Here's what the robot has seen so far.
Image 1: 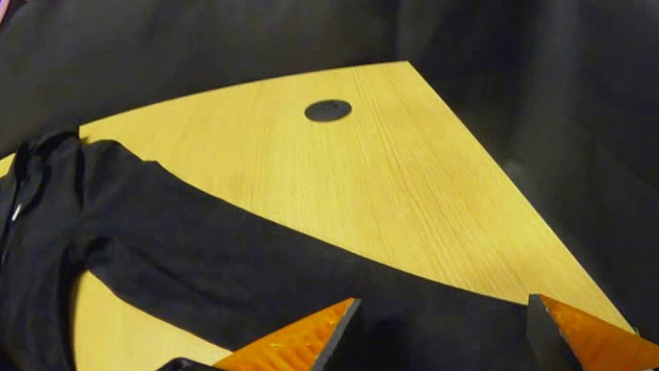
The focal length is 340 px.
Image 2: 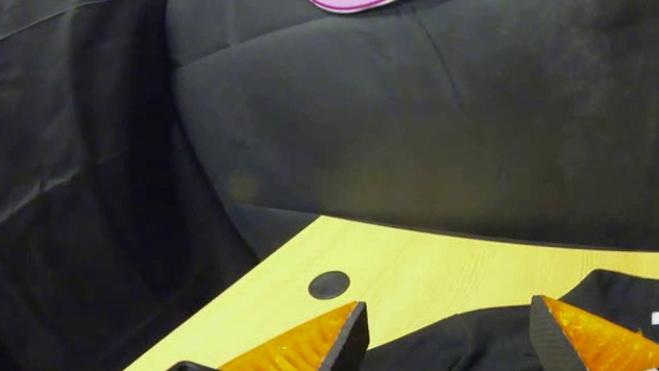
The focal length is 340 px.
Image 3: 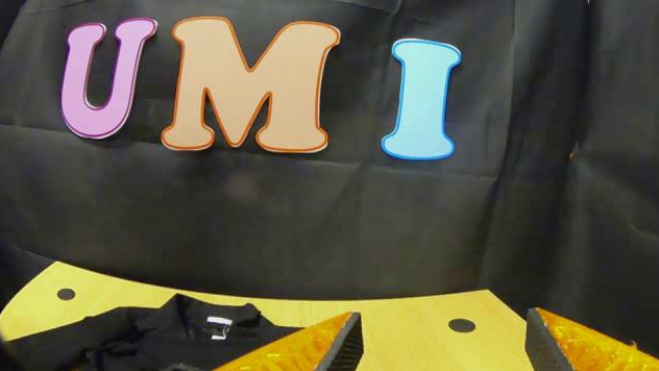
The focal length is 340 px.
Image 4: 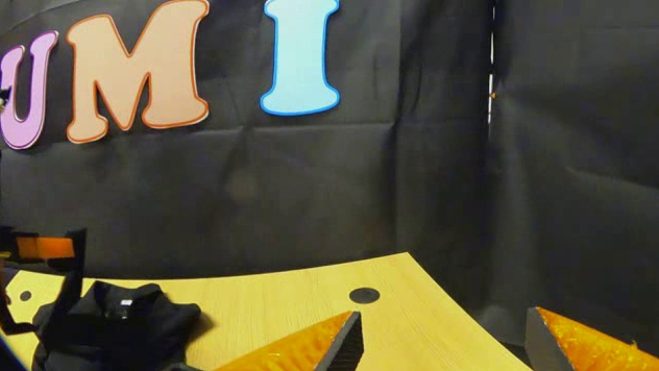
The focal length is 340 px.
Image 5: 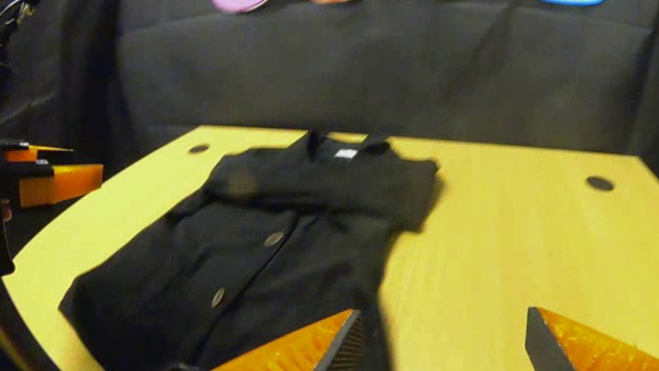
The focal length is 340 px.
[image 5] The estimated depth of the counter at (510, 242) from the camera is 35.1 centimetres.
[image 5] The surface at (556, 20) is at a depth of 51.0 centimetres.
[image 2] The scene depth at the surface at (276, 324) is 33.7 centimetres.
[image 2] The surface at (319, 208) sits 61.0 centimetres from the camera.
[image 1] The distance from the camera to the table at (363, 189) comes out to 25.7 centimetres.
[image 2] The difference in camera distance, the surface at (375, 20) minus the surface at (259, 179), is -28.4 centimetres.
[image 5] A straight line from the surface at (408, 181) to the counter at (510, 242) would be 16.8 centimetres long.
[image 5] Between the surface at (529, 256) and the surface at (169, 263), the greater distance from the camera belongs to the surface at (169, 263).
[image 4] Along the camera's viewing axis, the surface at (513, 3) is 71.3 centimetres out.
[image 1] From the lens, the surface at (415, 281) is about 18.4 centimetres away.
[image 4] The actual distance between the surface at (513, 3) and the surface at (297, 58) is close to 60.1 centimetres.
